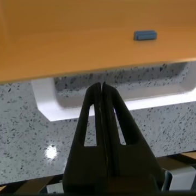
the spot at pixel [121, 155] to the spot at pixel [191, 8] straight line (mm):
135
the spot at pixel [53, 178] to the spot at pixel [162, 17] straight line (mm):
305
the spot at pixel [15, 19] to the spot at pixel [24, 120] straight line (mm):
93
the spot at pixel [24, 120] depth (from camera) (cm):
16.9
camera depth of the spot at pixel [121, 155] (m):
0.072
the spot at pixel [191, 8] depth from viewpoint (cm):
14.3
